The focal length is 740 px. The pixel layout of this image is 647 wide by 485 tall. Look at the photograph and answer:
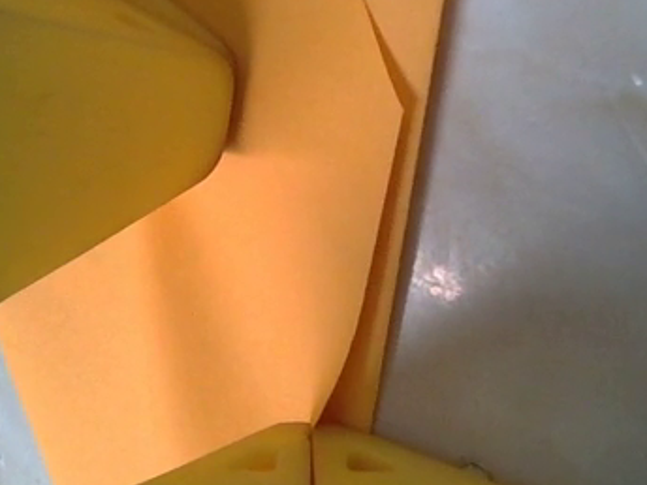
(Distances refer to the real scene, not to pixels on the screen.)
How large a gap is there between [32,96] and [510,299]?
4.9cm

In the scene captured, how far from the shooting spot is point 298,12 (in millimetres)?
81

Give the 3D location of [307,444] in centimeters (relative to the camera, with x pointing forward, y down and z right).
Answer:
(8.5, 2.3, -0.2)

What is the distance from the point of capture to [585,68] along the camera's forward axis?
0.207 ft

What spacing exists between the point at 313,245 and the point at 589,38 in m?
0.039

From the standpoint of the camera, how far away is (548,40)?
6.4 centimetres

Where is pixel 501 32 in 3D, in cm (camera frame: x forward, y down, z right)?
(6.7, -1.9, 1.6)

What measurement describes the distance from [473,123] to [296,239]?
28 mm

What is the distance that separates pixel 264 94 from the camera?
0.086 m

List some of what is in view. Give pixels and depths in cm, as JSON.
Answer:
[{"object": "sheet", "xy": [269, 290], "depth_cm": 9.5}]

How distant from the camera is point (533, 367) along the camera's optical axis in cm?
7.4

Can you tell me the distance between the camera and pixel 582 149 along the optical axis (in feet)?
0.214

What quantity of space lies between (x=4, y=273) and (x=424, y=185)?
0.043 meters

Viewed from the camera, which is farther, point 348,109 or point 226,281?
point 226,281

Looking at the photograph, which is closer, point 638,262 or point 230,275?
point 638,262

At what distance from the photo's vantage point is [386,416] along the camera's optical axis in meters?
0.088

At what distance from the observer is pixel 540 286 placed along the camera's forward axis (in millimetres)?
71
